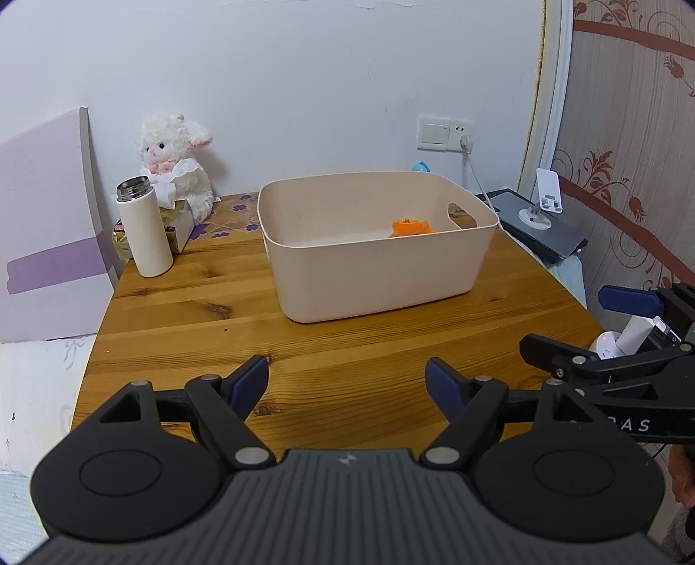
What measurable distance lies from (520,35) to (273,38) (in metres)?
0.659

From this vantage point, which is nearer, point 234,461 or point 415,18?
point 234,461

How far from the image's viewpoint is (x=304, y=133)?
66.8cm

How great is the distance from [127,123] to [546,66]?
3.643ft

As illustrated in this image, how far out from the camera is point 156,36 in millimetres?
425

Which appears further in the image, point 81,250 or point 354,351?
point 81,250

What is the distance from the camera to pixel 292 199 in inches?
18.55

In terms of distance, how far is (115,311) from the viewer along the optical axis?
387 millimetres

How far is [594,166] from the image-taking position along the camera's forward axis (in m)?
0.663

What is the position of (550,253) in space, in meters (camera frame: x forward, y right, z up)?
(0.657, 0.478, 0.070)

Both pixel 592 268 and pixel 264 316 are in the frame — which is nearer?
pixel 264 316

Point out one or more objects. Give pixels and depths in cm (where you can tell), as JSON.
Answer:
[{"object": "tissue box", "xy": [178, 224], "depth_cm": 50.1}, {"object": "round wooden table", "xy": [196, 313], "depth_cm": 39.7}, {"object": "plush lamb", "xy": [174, 163], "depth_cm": 52.3}, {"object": "beige plastic bin", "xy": [382, 278], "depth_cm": 35.4}, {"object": "white flask", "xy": [146, 233], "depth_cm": 41.0}, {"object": "purple board", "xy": [48, 226]}]

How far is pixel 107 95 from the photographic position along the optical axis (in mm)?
461

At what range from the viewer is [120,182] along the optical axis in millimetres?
592

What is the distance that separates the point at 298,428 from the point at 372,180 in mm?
377

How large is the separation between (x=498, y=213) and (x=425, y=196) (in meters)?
0.347

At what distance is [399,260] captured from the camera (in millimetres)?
343

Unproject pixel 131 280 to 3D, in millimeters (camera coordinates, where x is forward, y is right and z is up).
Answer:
(446, -355, 4)
